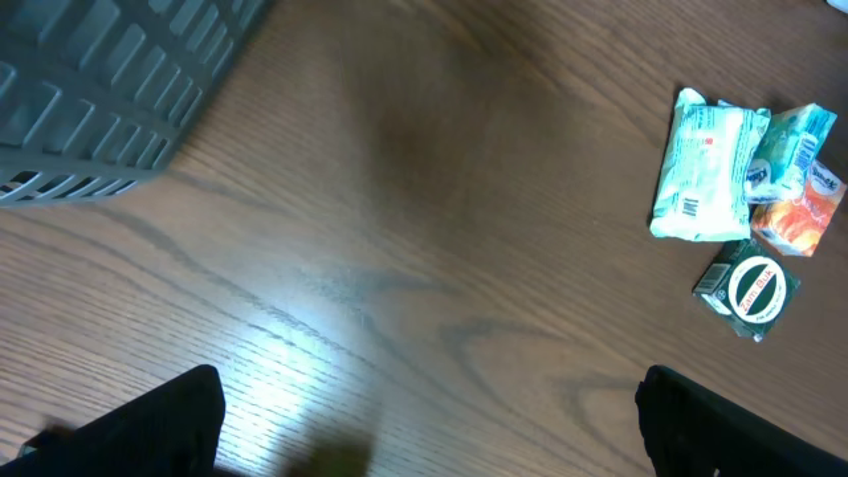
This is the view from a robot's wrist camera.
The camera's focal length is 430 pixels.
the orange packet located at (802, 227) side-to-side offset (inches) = 12.3 to the right
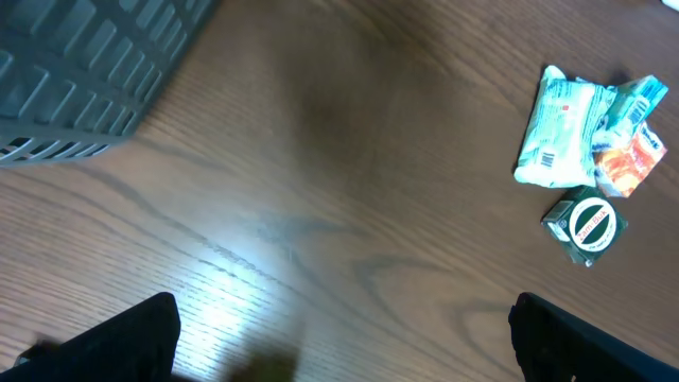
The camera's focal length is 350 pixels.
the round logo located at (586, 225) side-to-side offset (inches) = 9.9 to the right
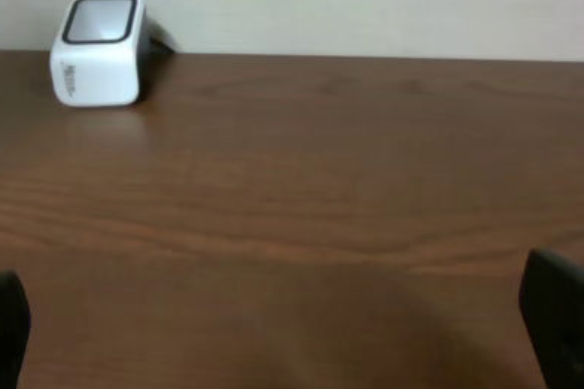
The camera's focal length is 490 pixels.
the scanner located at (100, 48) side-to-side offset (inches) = 6.3 to the left
